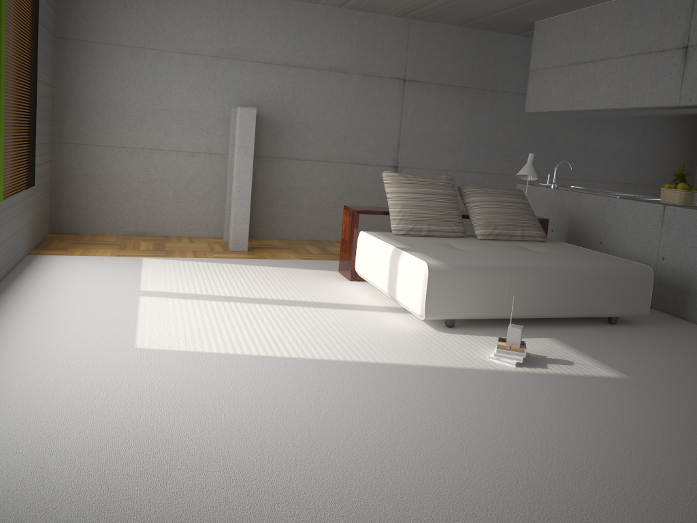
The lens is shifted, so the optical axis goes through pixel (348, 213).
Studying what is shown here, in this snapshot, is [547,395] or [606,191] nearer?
[547,395]

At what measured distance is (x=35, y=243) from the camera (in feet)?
20.9

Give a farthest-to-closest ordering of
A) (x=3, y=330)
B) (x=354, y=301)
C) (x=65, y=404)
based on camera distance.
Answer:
(x=354, y=301)
(x=3, y=330)
(x=65, y=404)

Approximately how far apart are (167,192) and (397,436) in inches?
220

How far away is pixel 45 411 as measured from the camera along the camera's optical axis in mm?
2791

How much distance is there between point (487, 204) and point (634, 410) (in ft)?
9.79

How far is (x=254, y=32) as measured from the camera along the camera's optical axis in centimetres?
771

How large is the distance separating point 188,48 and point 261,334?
4.63m

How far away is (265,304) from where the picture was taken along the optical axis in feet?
16.1

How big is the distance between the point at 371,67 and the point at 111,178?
369cm

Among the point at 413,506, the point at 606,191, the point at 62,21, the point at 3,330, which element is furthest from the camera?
the point at 606,191

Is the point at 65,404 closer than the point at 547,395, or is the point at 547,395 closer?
the point at 65,404

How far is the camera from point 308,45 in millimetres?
7947

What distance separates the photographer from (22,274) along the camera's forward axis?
5.23 m

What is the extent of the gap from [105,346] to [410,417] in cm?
192

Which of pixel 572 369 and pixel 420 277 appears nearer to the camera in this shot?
pixel 572 369

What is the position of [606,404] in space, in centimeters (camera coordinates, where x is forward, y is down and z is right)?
(341, 108, 146)

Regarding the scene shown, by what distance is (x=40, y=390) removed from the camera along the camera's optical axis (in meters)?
3.00

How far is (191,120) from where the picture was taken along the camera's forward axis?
7620 millimetres

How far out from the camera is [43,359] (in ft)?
11.2

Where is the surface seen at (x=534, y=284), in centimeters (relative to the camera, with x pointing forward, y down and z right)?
(475, 57, 147)

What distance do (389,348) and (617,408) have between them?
1.42 meters

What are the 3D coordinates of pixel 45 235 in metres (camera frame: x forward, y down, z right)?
(7.00, 0.26, -3.52)
